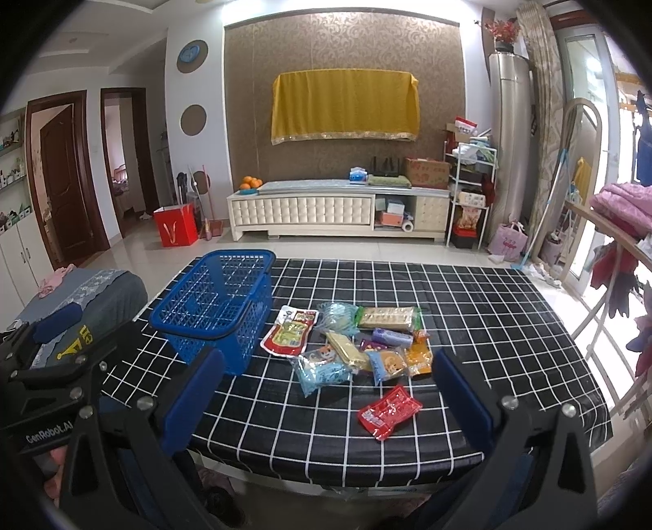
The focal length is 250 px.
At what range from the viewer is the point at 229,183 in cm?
205.5

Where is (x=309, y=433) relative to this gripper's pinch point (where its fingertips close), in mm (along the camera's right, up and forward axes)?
(-27, -189, 182)

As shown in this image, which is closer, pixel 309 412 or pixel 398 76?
pixel 309 412

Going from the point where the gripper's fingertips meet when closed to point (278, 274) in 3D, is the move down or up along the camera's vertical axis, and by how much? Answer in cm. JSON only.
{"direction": "up", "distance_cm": 4.2}

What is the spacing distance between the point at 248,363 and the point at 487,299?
0.582m

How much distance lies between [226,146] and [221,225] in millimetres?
744

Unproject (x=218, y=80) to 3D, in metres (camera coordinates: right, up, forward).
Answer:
(-0.953, 1.717, 1.513)

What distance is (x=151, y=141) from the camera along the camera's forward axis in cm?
247.6

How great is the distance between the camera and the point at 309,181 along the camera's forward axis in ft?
6.190

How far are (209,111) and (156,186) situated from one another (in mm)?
1864

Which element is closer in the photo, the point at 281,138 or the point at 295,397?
the point at 295,397

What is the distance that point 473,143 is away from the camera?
139.1cm

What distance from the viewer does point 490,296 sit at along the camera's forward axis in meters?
0.562

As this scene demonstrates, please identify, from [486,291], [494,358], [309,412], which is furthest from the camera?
[486,291]

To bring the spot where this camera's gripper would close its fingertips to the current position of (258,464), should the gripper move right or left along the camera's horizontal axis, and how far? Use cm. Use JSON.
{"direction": "left", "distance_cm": 9.8}

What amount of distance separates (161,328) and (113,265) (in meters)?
2.319

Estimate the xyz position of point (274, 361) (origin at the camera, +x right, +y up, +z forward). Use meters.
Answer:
(-0.096, -0.153, 0.430)

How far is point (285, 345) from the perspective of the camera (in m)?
0.459

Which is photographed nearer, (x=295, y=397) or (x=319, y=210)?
(x=295, y=397)

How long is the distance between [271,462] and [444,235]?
191.0cm

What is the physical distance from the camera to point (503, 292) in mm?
572

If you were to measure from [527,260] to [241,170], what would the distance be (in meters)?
2.563

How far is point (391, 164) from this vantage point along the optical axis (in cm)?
183.0

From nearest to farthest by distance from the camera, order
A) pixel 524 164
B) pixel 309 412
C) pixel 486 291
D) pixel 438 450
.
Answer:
pixel 438 450 < pixel 309 412 < pixel 486 291 < pixel 524 164

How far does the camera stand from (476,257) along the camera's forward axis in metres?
1.636

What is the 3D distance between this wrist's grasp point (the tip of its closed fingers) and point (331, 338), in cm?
31.5

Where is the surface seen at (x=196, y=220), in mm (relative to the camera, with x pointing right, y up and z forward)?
(-1216, 524, 2058)
